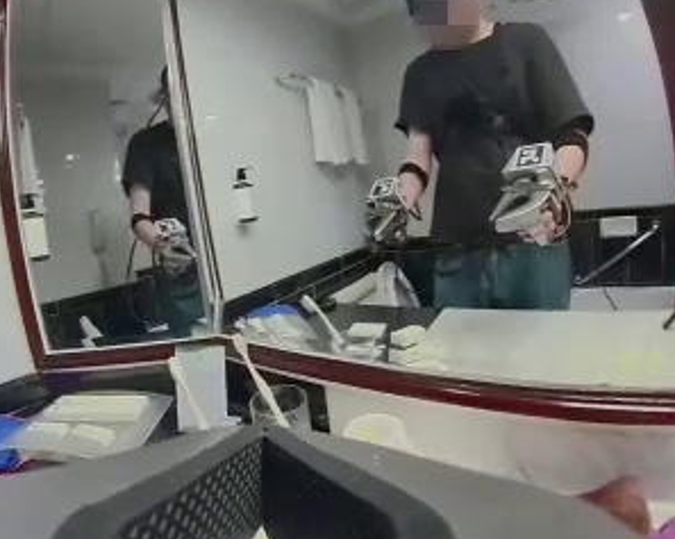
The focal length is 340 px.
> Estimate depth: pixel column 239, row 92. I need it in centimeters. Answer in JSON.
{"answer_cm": 102.6}
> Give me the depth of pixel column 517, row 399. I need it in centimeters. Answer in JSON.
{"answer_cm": 33.3}
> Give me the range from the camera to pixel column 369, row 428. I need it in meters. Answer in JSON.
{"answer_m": 0.348}
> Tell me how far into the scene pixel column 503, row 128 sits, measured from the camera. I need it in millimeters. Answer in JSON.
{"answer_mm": 833}
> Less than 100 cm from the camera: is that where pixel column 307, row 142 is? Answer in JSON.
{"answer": false}
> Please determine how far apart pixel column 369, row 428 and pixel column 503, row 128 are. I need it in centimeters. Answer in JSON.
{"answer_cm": 81.9}
